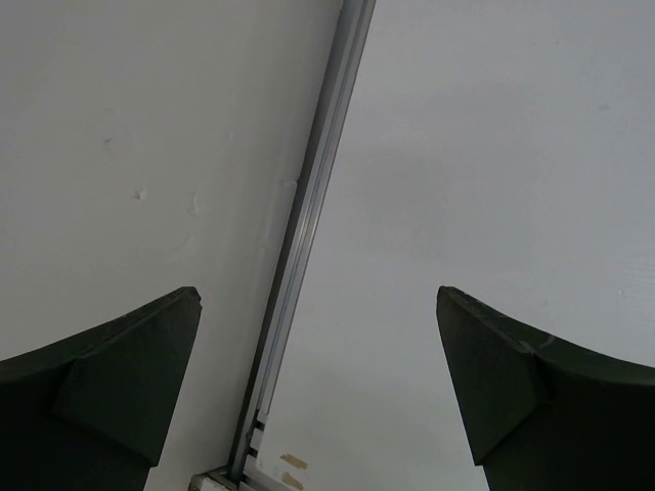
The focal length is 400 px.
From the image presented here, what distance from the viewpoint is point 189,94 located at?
14.82 inches

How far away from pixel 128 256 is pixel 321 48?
38.1 centimetres

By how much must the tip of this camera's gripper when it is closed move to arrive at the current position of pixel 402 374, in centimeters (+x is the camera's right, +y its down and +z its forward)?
(7.1, 9.5, 21.1)

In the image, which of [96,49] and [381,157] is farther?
[381,157]

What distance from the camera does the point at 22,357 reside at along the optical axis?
0.278ft

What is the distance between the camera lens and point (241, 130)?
0.439 metres

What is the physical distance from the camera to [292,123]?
0.513 meters

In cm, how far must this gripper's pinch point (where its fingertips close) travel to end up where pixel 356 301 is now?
25.5

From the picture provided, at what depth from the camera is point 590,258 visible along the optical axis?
12.11 inches

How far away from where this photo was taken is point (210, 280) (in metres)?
0.433

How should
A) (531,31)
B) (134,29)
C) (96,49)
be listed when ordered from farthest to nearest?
(531,31) → (134,29) → (96,49)

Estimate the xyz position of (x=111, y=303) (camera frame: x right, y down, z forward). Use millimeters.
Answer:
(-187, 44, 338)

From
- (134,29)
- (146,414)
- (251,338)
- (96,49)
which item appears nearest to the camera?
(146,414)

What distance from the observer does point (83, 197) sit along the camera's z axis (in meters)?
0.307

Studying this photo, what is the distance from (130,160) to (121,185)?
23 millimetres

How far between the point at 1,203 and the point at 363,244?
0.294m

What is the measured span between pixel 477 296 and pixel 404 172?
5.63 inches

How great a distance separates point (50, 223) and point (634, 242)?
431 millimetres

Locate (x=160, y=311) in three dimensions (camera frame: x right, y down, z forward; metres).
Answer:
(-0.051, 0.018, 0.119)

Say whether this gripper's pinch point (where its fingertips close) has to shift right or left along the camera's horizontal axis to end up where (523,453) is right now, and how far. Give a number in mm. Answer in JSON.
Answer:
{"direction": "right", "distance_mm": 47}

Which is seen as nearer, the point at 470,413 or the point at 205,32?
the point at 470,413

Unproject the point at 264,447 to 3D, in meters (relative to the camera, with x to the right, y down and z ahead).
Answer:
(-0.069, 0.205, 0.415)

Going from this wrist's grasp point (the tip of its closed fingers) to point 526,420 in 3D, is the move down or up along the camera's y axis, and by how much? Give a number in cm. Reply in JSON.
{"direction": "down", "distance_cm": 1.9}

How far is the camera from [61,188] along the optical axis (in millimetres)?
293

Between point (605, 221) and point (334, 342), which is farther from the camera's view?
point (334, 342)

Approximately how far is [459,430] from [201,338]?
0.274 m

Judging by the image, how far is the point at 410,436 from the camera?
0.344 metres
